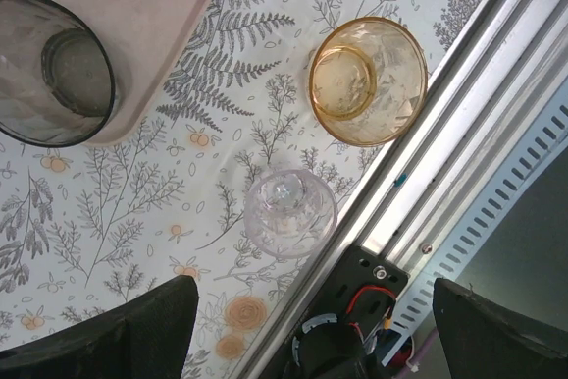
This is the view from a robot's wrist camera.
- which way from the jaws is the pale pink tray @ 144,34 in the image, right or left?
- Left.
- Along the image's horizontal axis, which side of the floral table cloth @ 101,225 do the jaws fall on?
- Right.
- On screen, relative to the floral table cloth @ 101,225, is the pale pink tray @ 144,34 up or down?
- Up.
